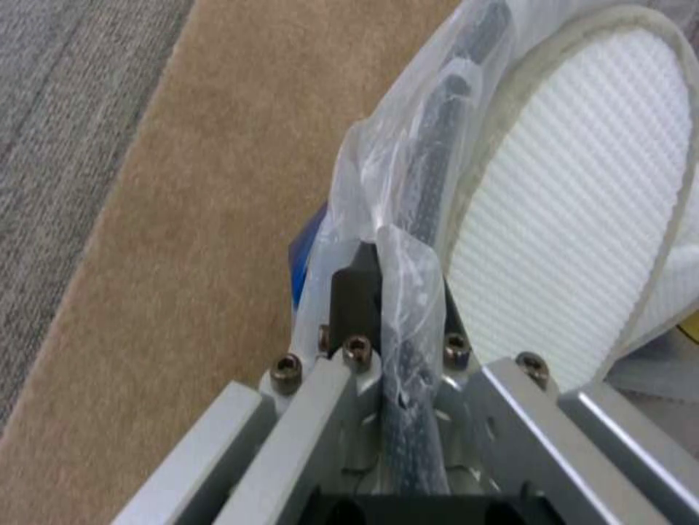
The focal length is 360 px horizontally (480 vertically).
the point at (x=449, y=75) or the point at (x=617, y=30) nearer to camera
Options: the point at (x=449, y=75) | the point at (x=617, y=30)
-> the point at (x=449, y=75)
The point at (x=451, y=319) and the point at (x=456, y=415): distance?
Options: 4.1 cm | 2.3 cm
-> 2.3 cm
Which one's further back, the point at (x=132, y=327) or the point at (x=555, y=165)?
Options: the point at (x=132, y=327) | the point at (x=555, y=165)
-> the point at (x=132, y=327)
